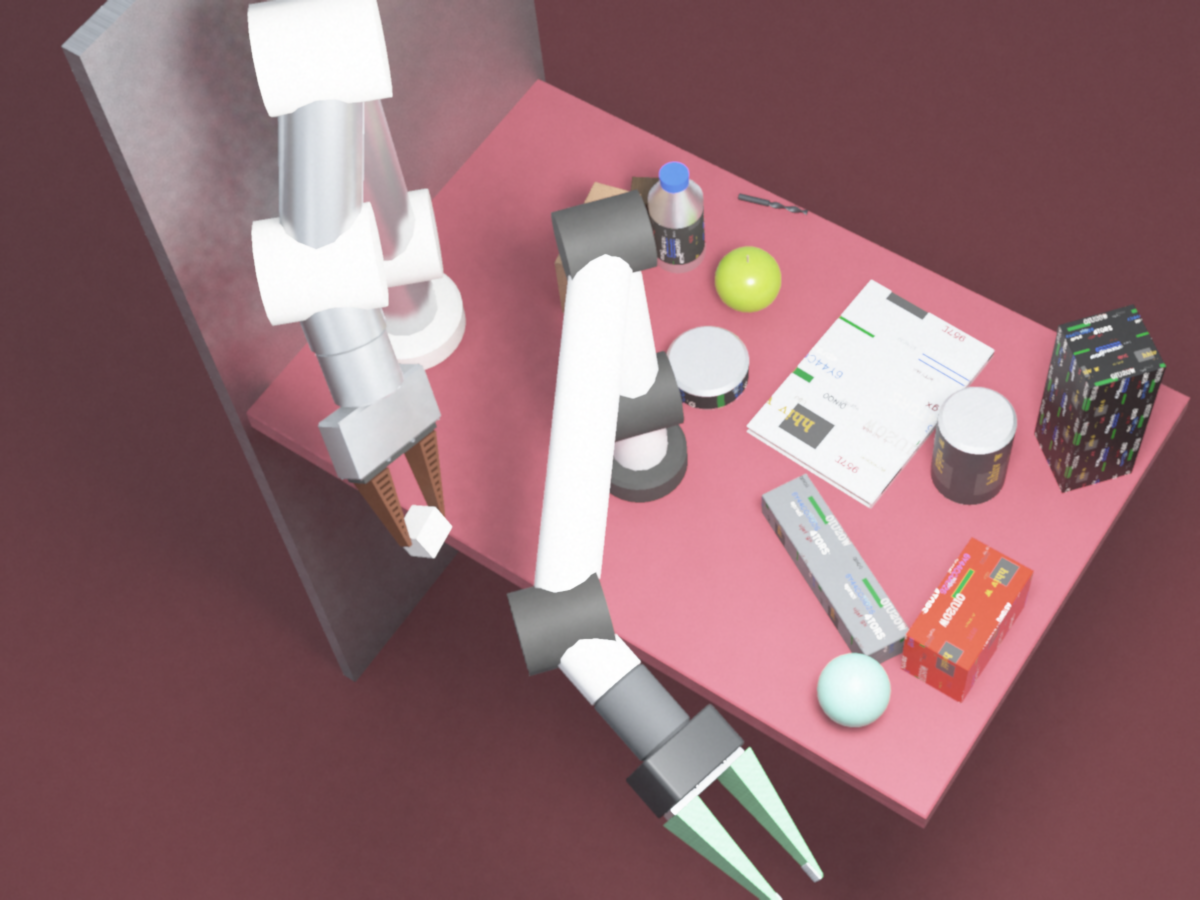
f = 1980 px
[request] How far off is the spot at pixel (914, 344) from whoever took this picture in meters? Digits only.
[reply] 2.0
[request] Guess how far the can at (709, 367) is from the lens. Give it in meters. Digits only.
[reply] 2.0
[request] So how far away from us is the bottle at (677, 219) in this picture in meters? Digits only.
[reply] 2.0
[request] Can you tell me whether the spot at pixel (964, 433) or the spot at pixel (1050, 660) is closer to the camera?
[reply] spot at pixel (964, 433)
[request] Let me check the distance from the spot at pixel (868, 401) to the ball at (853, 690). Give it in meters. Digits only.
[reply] 0.3
